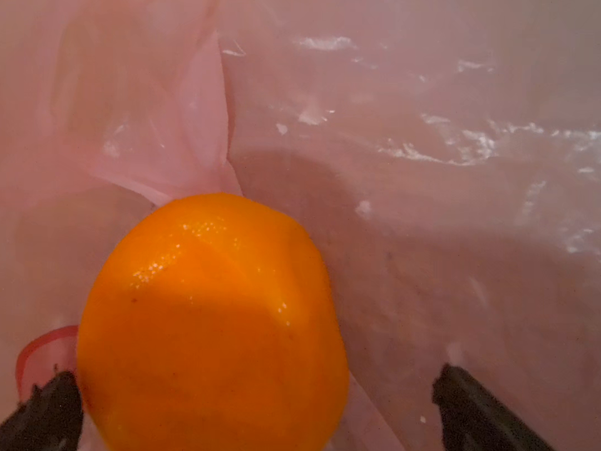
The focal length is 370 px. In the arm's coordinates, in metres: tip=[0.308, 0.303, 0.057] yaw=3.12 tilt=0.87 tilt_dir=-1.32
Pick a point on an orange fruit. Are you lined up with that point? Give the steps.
Orange fruit: pixel (178, 417)
Spot straight below the gripper: (256, 388)
Gap right in the picture ≈ -0.014 m
Gap up in the picture ≈ -0.004 m
Picture right, in the arm's axes = (cos(yaw), sin(yaw)) = (cos(3.12), sin(3.12)) = (-1.000, 0.022)
Picture up, in the arm's axes = (-sin(yaw), cos(yaw)) = (-0.022, -1.000)
Move = gap right × picture right + gap up × picture up = -0.014 × (-1.000, 0.022) + (-0.004) × (-0.022, -1.000) = (0.014, 0.004) m
New position = tip + move = (0.308, 0.303) + (0.014, 0.004) = (0.322, 0.307) m
Length of the move = √(0.014² + 0.004²) = 0.015 m
Lined up (within 0.02 m)? 0.015 < 0.02, so yes
